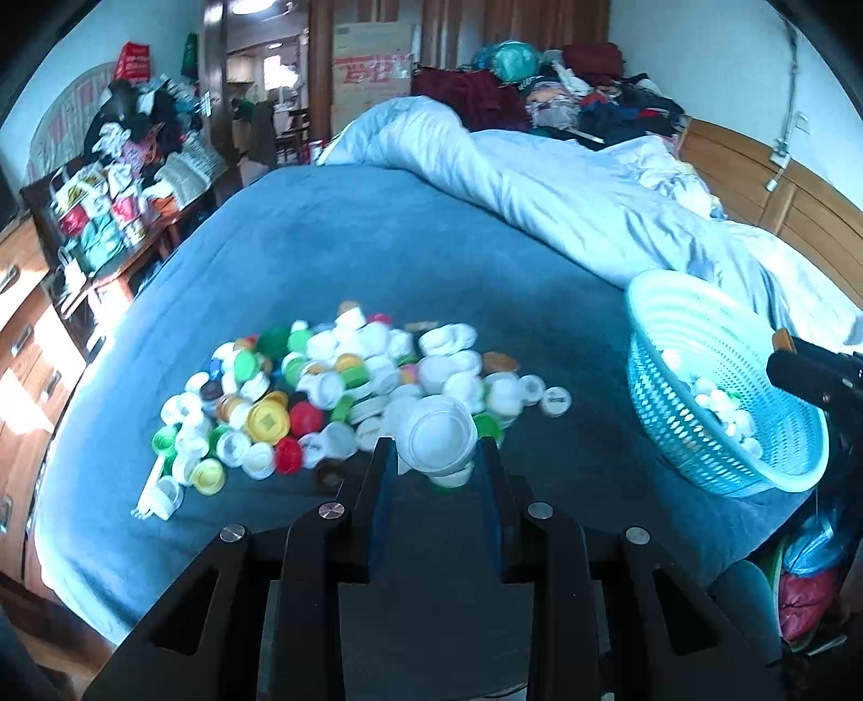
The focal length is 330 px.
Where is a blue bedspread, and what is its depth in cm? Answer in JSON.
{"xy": [378, 248], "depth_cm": 54.7}
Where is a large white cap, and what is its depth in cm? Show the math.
Position in the image: (438, 440)
Opposite edges: (421, 471), (457, 401)
Size in the image = √((457 - 421)² + (471 - 401)²) = 79 px
Physical size ≈ 2.9 cm
Depth = focal length · physical size / size in the image = 330 · 2.9 / 79 = 12.1 cm
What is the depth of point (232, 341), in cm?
36.1
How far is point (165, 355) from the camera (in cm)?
33.2
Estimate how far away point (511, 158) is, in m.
0.843
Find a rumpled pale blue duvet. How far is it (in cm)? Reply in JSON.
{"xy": [540, 189], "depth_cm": 66.3}
